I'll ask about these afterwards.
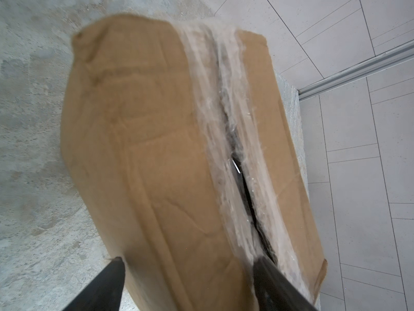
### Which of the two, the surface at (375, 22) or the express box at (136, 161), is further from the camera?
The surface at (375, 22)

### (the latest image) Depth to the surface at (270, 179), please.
~0.111 m

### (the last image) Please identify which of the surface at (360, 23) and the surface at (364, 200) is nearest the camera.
The surface at (360, 23)

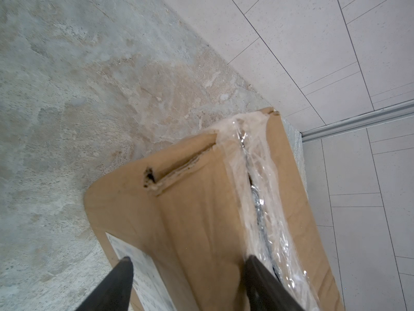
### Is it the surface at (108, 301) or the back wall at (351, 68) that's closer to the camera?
The surface at (108, 301)

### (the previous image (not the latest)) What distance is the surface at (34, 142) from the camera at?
~0.146 m

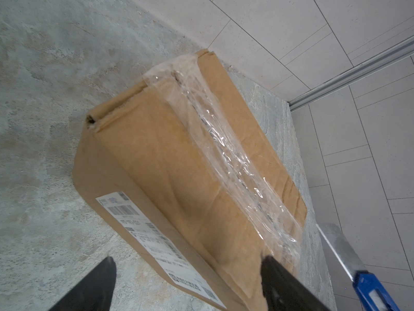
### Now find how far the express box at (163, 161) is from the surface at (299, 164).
~0.651 m

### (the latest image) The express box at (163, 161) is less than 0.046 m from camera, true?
No

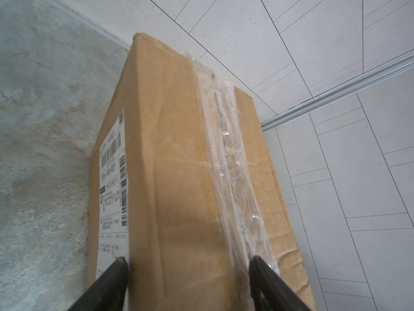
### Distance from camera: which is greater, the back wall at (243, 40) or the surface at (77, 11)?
The back wall at (243, 40)

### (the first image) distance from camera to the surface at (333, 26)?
~0.484 m

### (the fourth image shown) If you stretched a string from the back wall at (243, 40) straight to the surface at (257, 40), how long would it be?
~0.030 m

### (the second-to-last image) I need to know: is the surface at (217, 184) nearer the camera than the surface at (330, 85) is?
Yes

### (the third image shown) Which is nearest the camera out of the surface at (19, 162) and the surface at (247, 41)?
The surface at (19, 162)

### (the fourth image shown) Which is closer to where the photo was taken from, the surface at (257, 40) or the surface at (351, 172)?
The surface at (257, 40)

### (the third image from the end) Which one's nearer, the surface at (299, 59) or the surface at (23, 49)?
The surface at (23, 49)

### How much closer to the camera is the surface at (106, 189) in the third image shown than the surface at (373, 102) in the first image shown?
0.479 m

